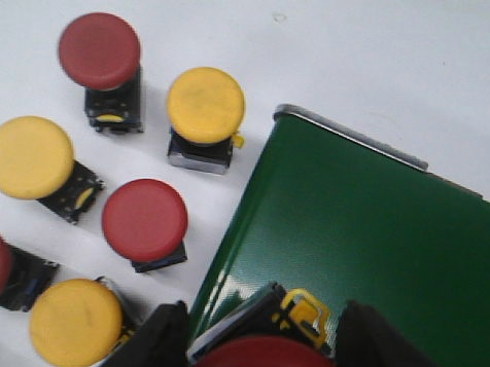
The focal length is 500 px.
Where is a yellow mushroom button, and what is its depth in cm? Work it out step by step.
Pixel: (76, 314)
Endpoints: (30, 323), (121, 323)
Apparent size = 121 − 30 = 91 px
Actual size ≈ 3.8 cm
Distance = focal length × actual size ÷ apparent size = 500 × 3.8 ÷ 91 = 20.9 cm
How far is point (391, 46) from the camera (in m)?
0.343
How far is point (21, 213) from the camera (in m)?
0.295
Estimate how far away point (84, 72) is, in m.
0.236
